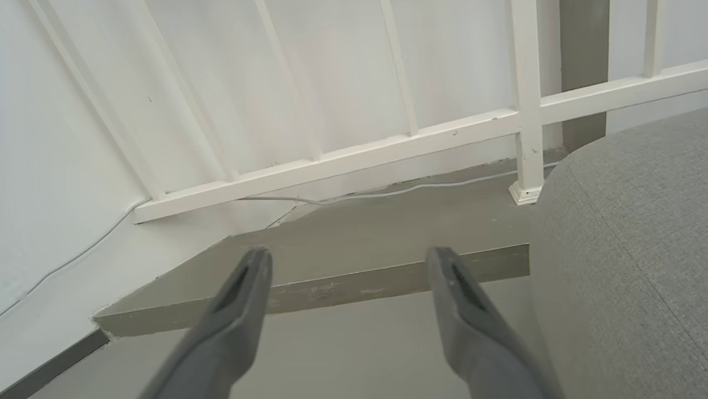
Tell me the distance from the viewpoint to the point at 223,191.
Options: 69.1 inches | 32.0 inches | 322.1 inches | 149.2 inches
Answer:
32.0 inches
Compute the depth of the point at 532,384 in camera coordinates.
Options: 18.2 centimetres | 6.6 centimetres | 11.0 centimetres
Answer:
6.6 centimetres
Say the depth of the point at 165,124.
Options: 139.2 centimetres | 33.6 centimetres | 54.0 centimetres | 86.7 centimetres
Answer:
86.7 centimetres
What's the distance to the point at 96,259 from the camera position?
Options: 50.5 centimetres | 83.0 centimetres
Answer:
83.0 centimetres
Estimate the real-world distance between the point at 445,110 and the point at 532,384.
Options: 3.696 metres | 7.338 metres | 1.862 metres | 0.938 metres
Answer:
0.938 metres
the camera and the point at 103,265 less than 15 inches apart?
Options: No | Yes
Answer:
No
